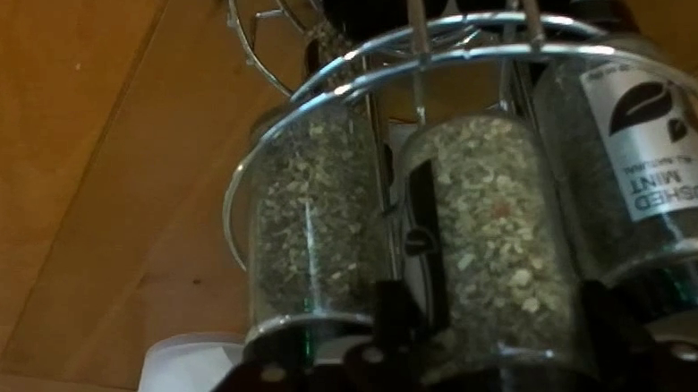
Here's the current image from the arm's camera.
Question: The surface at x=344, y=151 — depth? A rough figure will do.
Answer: Roughly 200 millimetres.

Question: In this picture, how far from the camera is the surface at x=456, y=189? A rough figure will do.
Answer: Roughly 157 millimetres.

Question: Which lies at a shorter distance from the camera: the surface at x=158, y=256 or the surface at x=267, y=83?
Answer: The surface at x=267, y=83.

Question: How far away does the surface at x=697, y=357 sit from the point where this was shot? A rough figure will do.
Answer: Roughly 119 millimetres.

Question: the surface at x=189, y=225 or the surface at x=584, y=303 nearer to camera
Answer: The surface at x=584, y=303.

